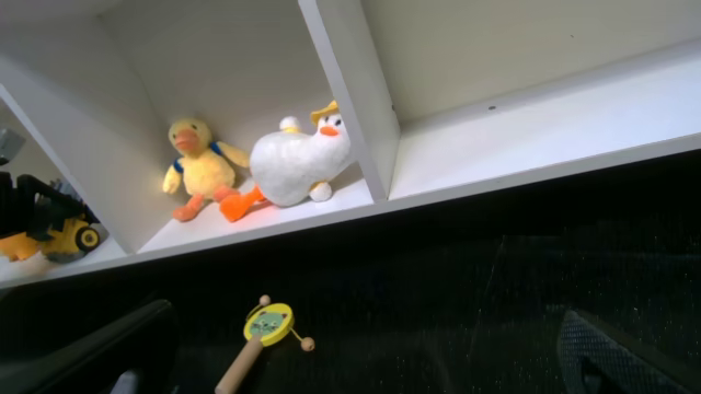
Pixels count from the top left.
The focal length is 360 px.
How far is the wooden handle beyond where the jaws currently end, along the gripper axis in cm?

about 13 cm

to point at the wooden handle how must the gripper move in left right and up down
In cm, please.

left: 10 cm, down: 20 cm

What lateral offset do the fingertips have to make up to be aligned with the white goose plush at (298,160) in cm?

left: 5 cm

Test item: indicate whether the yellow duck plush at (205,170) is located left or right of the gripper.

left

Determine the axial distance between the fingertips and the white goose plush at (298,160). In cm, please.

about 25 cm

Does the TCP fall short of the yellow duck plush at (205,170) after 20 cm along its heading?

yes

